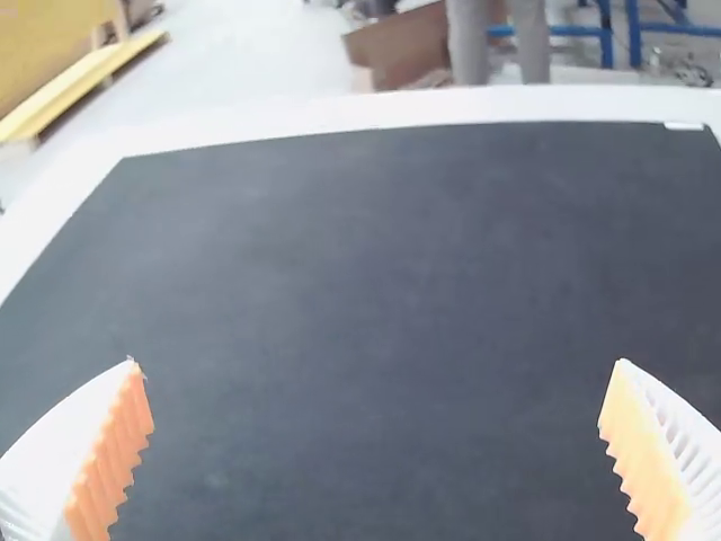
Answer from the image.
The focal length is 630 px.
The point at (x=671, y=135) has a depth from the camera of 78.5cm.
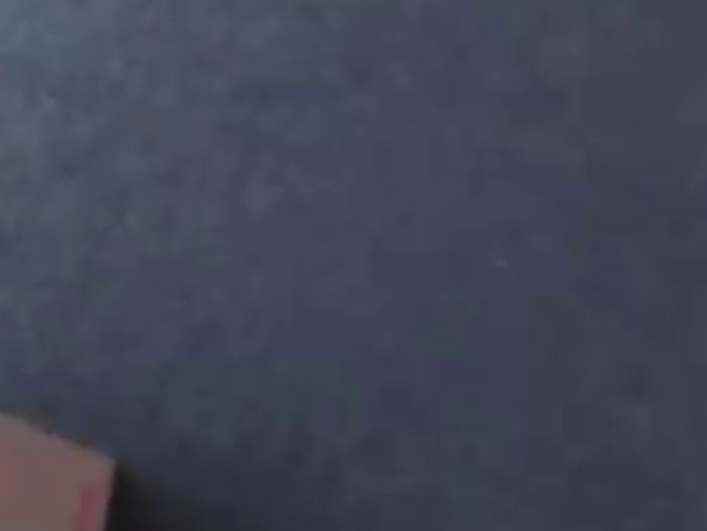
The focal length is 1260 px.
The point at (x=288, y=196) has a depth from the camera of 39.7cm.
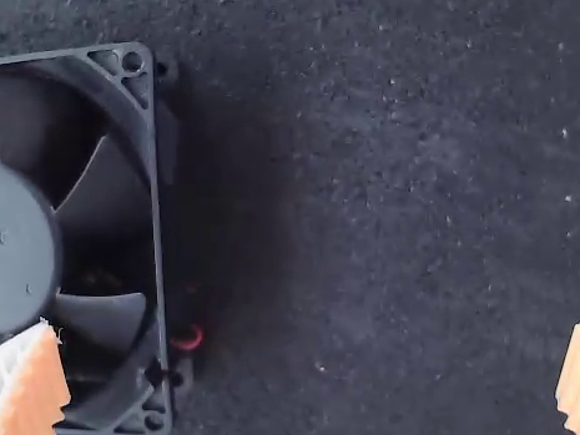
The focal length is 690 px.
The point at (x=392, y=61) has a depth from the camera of 17.3cm.
